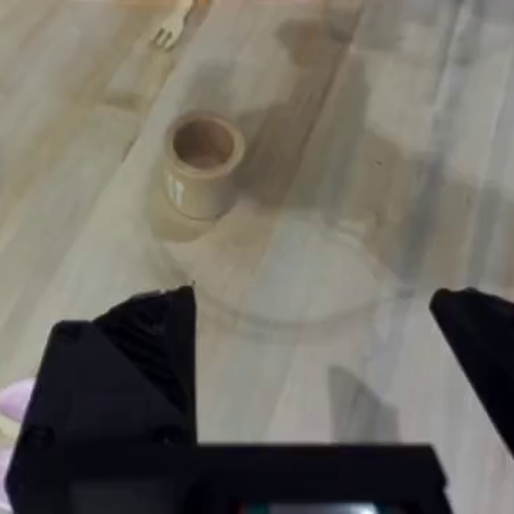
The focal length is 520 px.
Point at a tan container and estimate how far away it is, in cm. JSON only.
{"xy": [206, 142], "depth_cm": 38.7}
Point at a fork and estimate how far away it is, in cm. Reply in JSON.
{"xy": [167, 34], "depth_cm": 48.2}
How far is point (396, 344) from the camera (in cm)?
36.9
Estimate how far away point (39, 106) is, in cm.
44.8
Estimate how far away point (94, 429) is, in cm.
10.8
